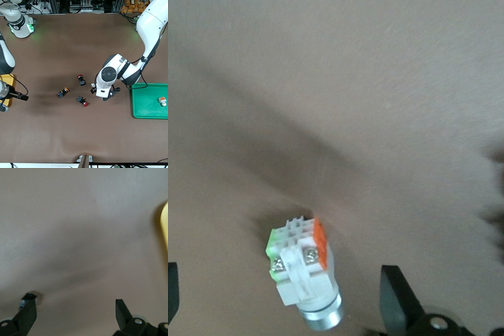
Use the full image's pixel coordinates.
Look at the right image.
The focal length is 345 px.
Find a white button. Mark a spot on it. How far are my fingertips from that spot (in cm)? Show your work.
Where the fingertips would meet: pixel (280, 285), depth ≈ 16.4 cm
White button: pixel (304, 271), depth ≈ 18.6 cm
Ahead = object depth - fingertip depth = 18.6 - 16.4 = 2.2 cm
Right of the fingertips ≈ 1.1 cm
Down from the fingertips ≈ 0.1 cm
Total distance = √(ahead² + right² + down²) = √(2.2² + 1.1² + 0.1²) = 2.5 cm
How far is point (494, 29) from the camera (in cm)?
17.3
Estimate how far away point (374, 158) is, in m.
0.20
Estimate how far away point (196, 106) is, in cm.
19.6
